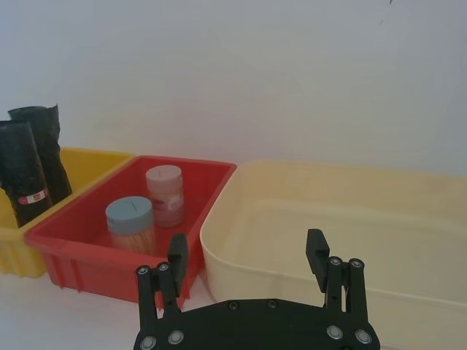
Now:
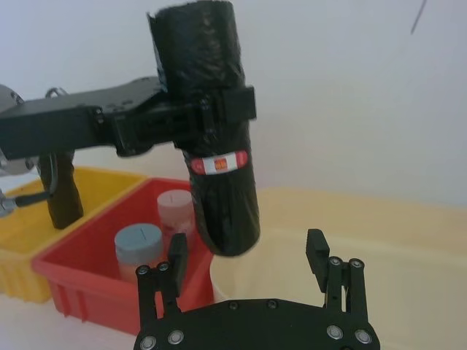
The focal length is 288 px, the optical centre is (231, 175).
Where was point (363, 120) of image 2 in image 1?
[346, 91]
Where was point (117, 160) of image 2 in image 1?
[104, 141]
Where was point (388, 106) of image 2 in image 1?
[370, 76]
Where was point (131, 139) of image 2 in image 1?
moved
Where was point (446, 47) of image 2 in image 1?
[425, 15]
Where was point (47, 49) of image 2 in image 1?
[23, 24]
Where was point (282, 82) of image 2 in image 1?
[266, 54]
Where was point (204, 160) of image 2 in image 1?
moved
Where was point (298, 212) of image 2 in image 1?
[285, 183]
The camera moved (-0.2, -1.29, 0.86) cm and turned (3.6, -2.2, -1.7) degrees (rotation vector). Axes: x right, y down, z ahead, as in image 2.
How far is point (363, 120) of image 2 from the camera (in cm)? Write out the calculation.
Match in image 1: (346, 91)
Lens distortion: small
With the camera's turn undone = (346, 91) rotated by (-3.6, 2.2, 1.7) degrees = (359, 113)
Parallax in y = 113 − 120 = -7 px, too small to triangulate
Depth ≈ 39.3 cm
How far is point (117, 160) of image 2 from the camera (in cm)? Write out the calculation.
Match in image 1: (104, 141)
Lens distortion: small
With the camera's turn undone = (104, 141) rotated by (-3.6, 2.2, 1.7) degrees = (118, 156)
Parallax in y = 156 − 160 = -4 px, too small to triangulate
Depth ≈ 58.7 cm
